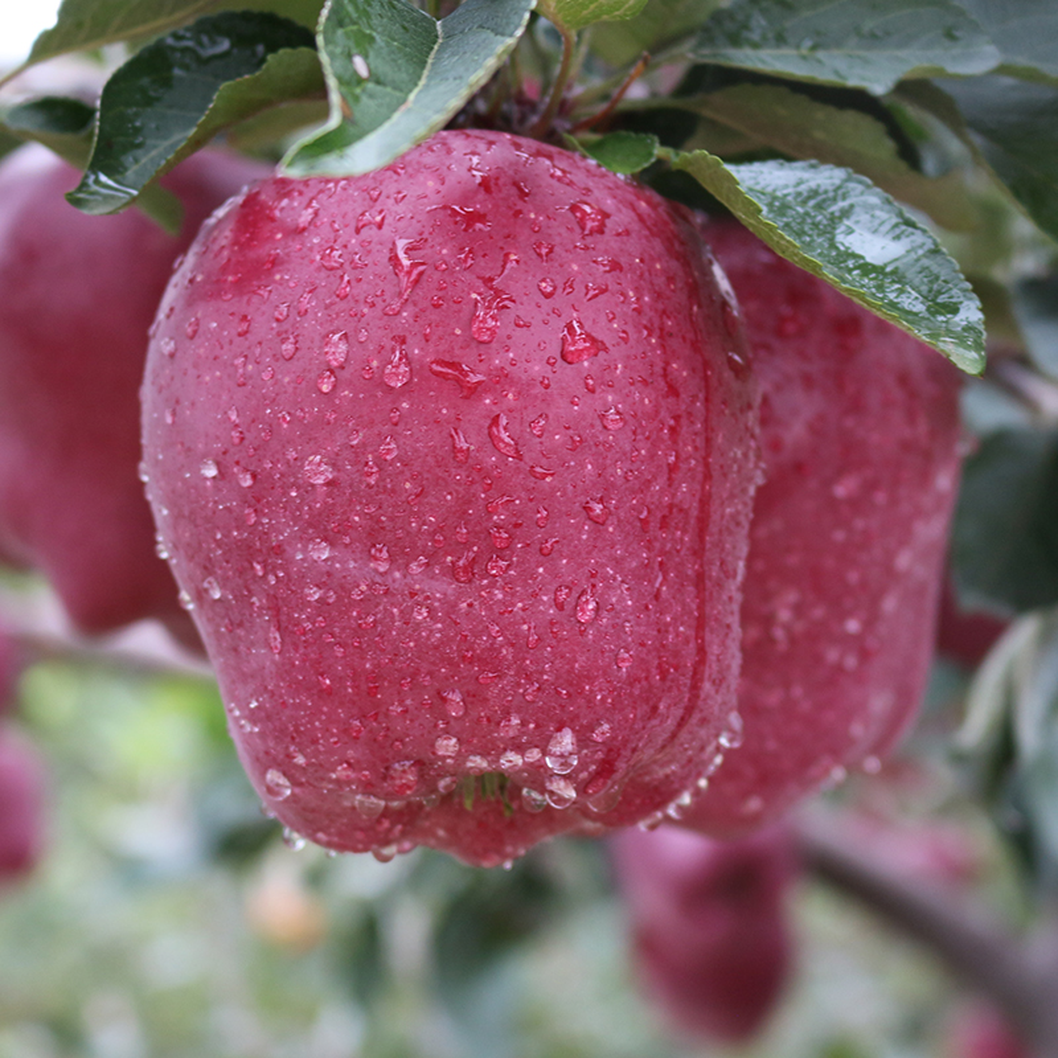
Query: What's the camera depth reading for the green leaf located at column 853, row 244?
a: 198 mm
b: 329 mm
Result: a
Query: how far away is the leaf stem located at column 557, row 85 from the camera in this shot
a: 367 mm
b: 220 mm
c: 132 mm
Result: b
Query: Compared with the point at column 52, row 319, is the point at column 536, row 294 farther from the camera?
a: No
b: Yes
Result: a
Query: Can you measure the leaf stem located at column 557, row 85 to the green leaf located at column 853, row 244?
a: 94 mm
b: 193 mm
c: 396 mm
d: 46 mm
Result: d
Query: How far from the camera would you say the point at column 508, row 181 is?
a: 1571 mm
b: 203 mm
c: 401 mm
d: 794 mm
Result: b
Query: Checking: how far is the point at column 199, row 303 from my camera right now?
a: 206 mm
b: 118 mm
Result: a
